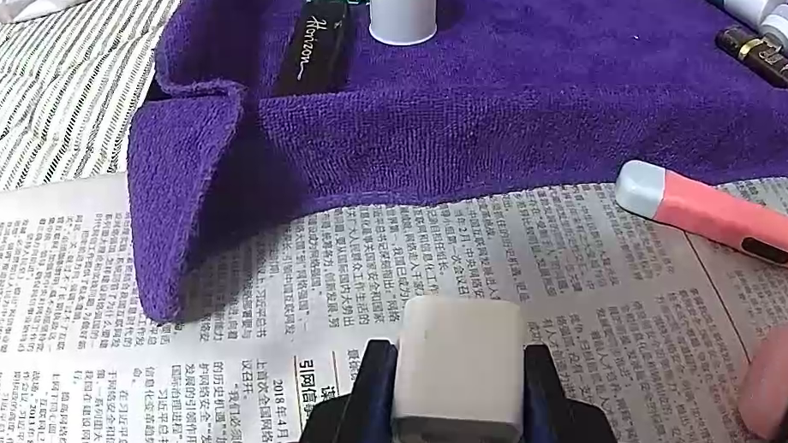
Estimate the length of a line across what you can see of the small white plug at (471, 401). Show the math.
Physical size ~ 2.5 cm
Endpoints: (394, 395), (522, 406)
Size in pixels = sqrt((522 - 394)**2 + (406 - 395)**2) = 128 px
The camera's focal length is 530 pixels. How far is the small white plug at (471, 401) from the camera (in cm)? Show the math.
Depth = focal length * physical size / size in pixels = 530 * 2.5 / 128 = 10.4 cm
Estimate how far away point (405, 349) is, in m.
0.11
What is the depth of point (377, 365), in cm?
10.7
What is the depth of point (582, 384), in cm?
12.7
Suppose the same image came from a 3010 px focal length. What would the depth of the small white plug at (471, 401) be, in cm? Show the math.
Depth = focal length * physical size / size in pixels = 3010 * 2.5 / 128 = 58.8 cm
